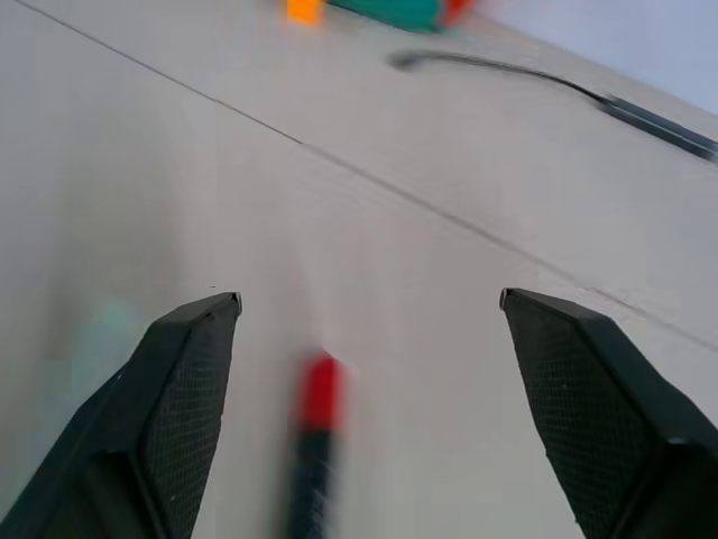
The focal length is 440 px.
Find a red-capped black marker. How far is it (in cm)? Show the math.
Pixel: (320, 404)
Edges: (298, 444), (331, 448)
Size in the image = sqrt((331 - 298)^2 + (448 - 444)^2) = 33 px
True size: about 1.3 cm
Depth = focal length * true size / size in the image = 440 * 1.3 / 33 = 17.3 cm
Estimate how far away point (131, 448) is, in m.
0.056
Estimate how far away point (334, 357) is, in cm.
19.3
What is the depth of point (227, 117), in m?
0.309
